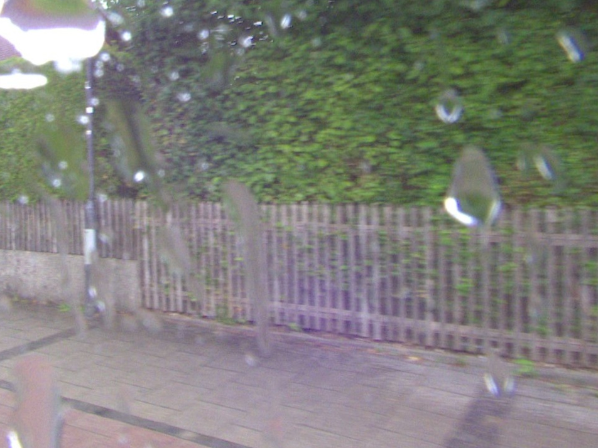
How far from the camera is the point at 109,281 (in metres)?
5.99

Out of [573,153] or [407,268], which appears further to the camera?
[407,268]

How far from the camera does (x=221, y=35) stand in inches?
203

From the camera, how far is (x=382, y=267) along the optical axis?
468 centimetres

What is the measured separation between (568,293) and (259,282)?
225 centimetres

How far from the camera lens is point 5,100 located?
6.46 m

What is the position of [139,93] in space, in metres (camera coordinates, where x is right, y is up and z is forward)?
(-1.80, 1.42, 6.76)

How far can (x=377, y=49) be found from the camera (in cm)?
463

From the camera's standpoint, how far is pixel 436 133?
4.51 m

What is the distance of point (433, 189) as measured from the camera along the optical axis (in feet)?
15.4

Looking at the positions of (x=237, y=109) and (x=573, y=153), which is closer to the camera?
(x=573, y=153)

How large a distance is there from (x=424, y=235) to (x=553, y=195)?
2.82ft

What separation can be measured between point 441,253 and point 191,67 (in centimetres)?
256

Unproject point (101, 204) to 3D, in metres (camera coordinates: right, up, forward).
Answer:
(-1.99, 0.18, 6.02)

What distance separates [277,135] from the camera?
5089 millimetres

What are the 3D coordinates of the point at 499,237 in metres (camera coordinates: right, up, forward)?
(1.33, -0.08, 4.37)

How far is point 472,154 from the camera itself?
450 centimetres

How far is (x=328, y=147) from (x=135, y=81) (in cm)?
277

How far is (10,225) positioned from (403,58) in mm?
4764

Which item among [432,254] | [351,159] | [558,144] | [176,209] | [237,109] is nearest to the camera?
[558,144]

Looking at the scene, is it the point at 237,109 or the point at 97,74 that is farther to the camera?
the point at 97,74

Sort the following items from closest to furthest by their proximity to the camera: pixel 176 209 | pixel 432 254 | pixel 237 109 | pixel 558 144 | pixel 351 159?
pixel 558 144 < pixel 432 254 < pixel 351 159 < pixel 237 109 < pixel 176 209

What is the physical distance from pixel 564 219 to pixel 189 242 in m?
2.95
